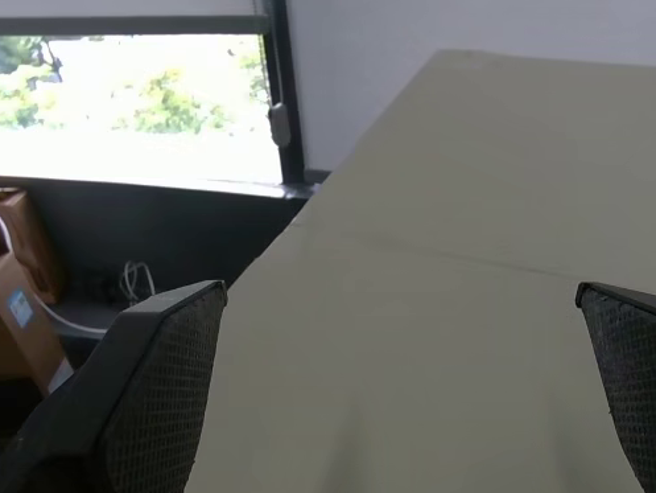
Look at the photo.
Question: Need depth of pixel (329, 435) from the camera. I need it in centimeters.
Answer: 19.8 cm

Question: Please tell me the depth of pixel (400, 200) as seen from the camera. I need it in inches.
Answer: 14.3 in

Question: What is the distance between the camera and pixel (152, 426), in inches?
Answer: 2.7 in

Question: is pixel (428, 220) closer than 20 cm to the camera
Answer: No

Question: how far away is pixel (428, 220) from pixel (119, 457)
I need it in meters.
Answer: 0.294 m

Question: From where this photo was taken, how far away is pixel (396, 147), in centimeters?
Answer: 44.5 cm

